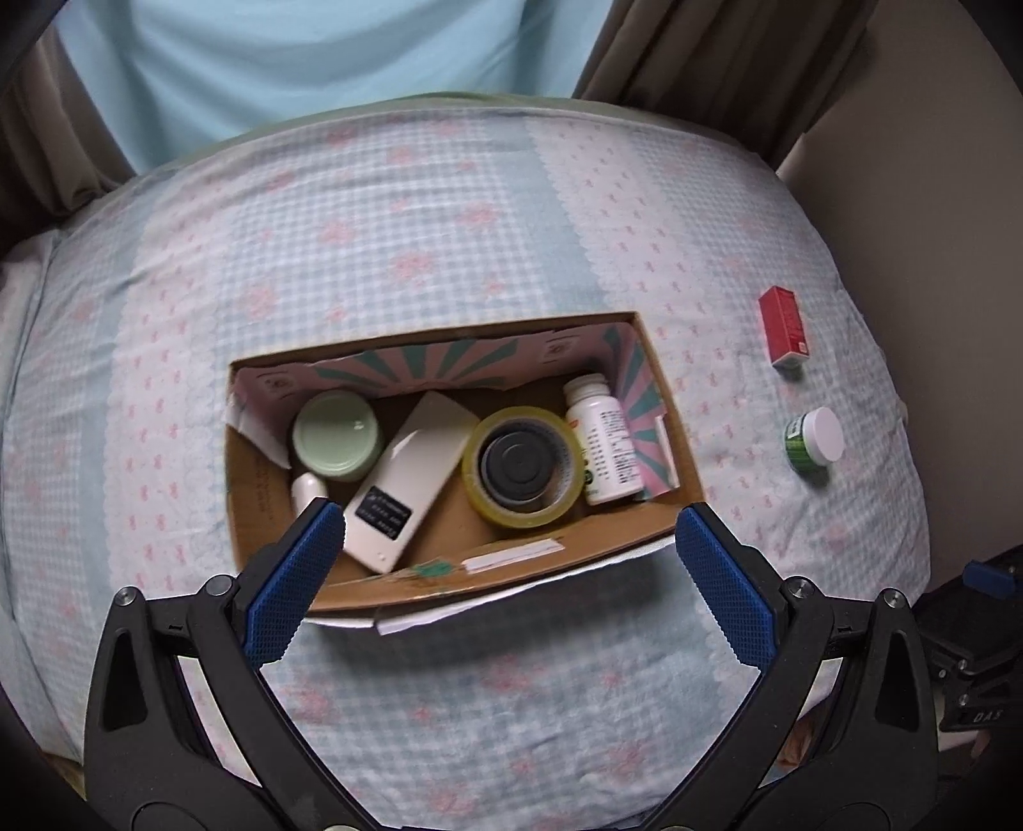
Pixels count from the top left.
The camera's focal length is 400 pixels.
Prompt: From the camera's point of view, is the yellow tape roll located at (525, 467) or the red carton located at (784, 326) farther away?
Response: the red carton

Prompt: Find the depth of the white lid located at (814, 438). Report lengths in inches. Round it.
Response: 14 inches

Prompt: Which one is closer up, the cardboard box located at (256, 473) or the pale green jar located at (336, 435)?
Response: the cardboard box

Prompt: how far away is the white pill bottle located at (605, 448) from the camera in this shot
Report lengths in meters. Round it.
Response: 0.32 meters

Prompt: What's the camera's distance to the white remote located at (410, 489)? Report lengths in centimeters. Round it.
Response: 31 centimeters

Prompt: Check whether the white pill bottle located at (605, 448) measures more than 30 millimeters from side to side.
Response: yep

